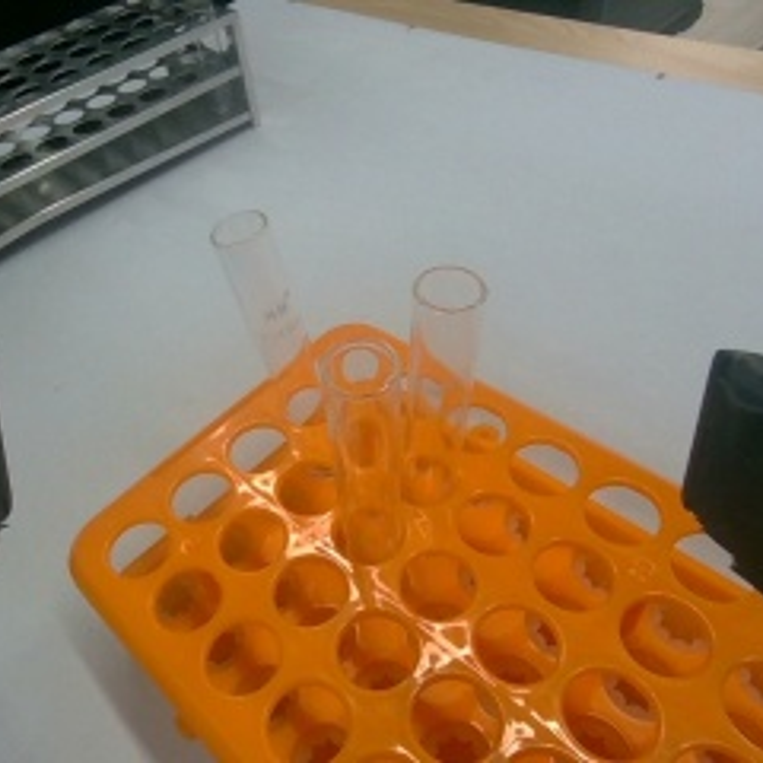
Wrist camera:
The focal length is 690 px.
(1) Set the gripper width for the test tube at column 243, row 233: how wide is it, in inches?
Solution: 0.5 in.
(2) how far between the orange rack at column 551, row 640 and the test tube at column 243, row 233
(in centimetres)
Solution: 12.0 cm.
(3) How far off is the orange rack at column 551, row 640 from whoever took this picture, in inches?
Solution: 6.2 in.
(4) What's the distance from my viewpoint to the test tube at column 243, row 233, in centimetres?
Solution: 16.9 cm.
